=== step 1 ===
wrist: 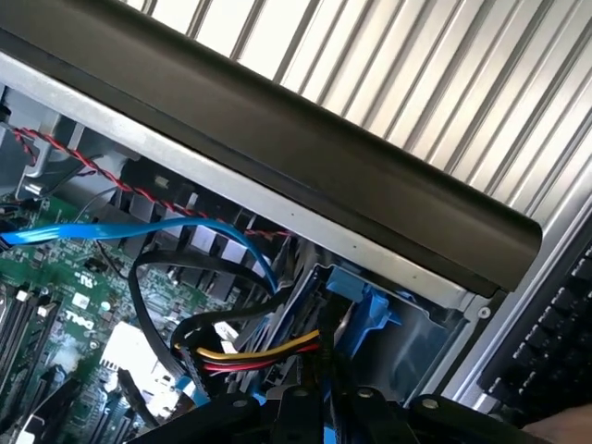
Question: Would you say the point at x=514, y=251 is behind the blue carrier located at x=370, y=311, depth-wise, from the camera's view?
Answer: No.

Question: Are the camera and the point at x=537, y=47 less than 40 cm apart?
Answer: Yes.

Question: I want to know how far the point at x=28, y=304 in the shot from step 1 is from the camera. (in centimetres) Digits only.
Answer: 29.8

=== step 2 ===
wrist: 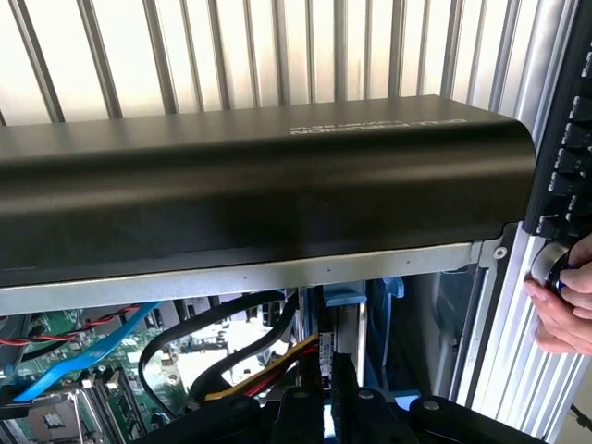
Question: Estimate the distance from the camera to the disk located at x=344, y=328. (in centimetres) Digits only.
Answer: 15.8

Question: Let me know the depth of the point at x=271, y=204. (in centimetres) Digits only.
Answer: 11.1

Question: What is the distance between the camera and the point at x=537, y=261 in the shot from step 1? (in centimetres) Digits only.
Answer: 32.0

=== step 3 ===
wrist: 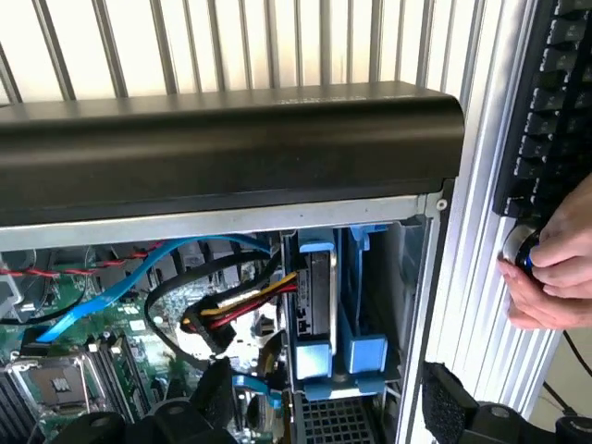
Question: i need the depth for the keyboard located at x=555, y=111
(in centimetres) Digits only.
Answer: 28.9

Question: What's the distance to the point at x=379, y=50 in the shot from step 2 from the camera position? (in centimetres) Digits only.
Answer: 25.2

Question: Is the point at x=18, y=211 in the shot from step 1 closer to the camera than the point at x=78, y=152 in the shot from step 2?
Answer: No.

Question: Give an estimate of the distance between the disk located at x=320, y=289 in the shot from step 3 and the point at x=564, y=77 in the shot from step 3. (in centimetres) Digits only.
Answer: 25.8

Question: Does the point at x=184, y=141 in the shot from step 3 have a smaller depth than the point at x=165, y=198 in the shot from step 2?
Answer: No.

